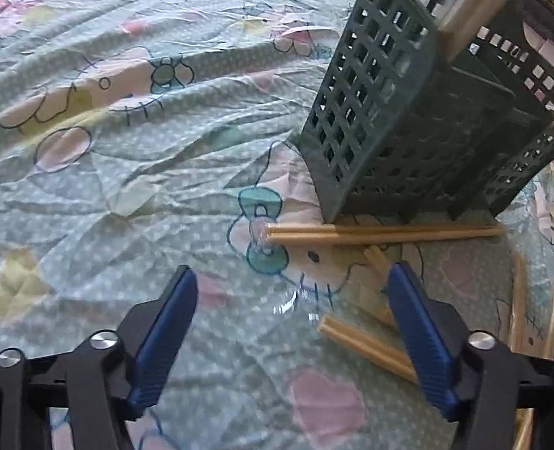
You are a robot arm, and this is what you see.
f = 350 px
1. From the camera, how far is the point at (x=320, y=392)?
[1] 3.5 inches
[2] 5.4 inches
[2]
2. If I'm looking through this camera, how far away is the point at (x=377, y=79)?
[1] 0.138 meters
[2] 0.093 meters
[1]
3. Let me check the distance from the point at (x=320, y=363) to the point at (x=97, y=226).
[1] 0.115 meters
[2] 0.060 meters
[1]
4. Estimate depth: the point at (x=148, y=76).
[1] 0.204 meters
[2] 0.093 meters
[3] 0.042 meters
[1]
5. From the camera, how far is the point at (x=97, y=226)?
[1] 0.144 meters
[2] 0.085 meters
[1]
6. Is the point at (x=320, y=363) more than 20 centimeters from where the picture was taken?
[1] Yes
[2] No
[2]
